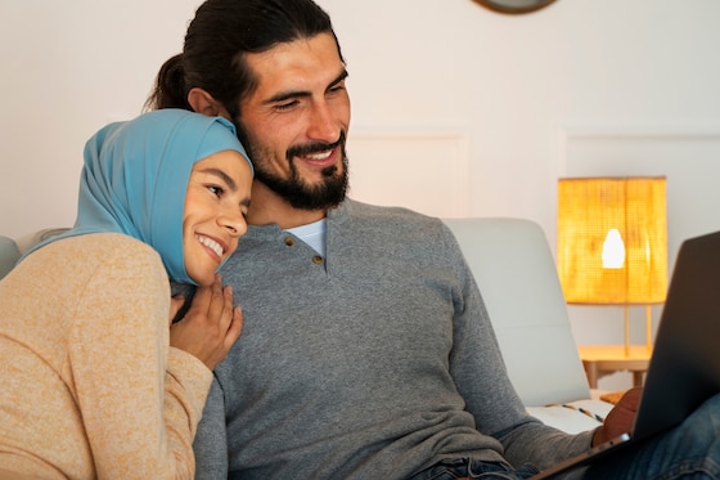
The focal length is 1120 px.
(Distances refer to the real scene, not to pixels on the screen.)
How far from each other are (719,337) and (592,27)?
2.46 m

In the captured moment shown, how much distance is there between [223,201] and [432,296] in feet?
1.34

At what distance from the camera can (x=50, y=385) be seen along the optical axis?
1.29 meters

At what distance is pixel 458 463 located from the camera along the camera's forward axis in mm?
1636

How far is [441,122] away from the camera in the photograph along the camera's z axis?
11.2 feet

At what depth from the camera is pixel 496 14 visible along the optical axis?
3457 millimetres

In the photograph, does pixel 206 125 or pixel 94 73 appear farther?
pixel 94 73

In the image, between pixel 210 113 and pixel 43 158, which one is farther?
pixel 43 158

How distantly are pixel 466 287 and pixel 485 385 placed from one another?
17 centimetres

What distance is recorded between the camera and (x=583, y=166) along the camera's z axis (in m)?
3.53

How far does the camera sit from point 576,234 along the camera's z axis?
10.3 feet

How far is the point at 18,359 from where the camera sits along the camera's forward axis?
1.28 metres

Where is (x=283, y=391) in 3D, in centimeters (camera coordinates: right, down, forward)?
(-12, 23, 169)

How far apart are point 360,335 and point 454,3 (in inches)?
75.7

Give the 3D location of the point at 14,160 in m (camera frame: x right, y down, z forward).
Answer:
(-0.97, -0.23, 3.16)

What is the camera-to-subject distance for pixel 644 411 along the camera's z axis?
1164 mm

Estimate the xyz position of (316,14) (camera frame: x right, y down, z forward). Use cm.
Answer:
(-7, -37, 185)

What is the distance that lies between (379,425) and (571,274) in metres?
1.59

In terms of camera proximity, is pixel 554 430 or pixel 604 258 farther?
pixel 604 258

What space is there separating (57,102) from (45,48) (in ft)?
0.51

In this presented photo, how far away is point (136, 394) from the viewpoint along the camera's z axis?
1276 millimetres
